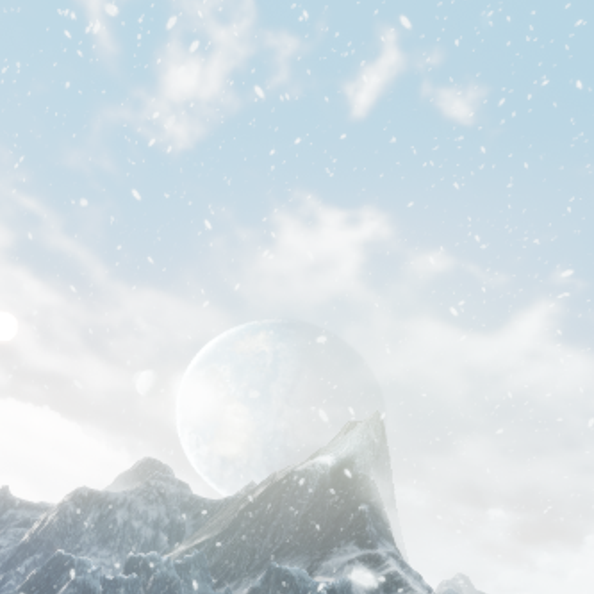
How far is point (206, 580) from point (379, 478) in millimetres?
23429

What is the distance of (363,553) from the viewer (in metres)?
42.6

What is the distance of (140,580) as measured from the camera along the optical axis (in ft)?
129

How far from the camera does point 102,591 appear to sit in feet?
119

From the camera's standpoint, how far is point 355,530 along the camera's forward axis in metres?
47.3

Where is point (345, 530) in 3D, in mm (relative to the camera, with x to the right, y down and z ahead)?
(4163, 21357, 47949)

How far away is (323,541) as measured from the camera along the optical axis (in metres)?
48.0

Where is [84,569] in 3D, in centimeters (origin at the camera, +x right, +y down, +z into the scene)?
(-1518, 2004, 3650)

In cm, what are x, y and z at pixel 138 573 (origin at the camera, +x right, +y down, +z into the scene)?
(-1274, 2281, 4139)

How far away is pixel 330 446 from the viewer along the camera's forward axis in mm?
66412

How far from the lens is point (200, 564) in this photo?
44.8m

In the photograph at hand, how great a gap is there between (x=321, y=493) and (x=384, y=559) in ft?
46.8

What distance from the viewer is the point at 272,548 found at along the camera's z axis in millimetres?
47840

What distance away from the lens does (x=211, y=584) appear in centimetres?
4363
